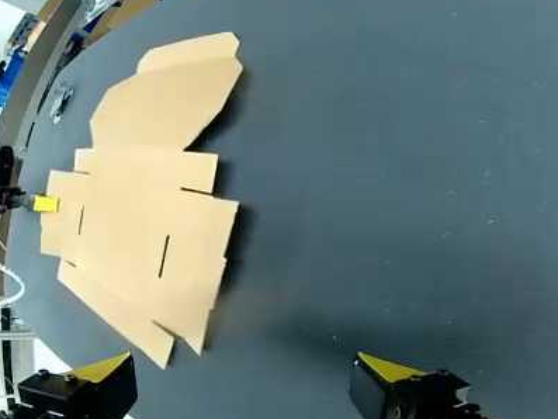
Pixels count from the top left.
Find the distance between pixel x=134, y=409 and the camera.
about 10.1 inches
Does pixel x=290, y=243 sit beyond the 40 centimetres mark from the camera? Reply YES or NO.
NO
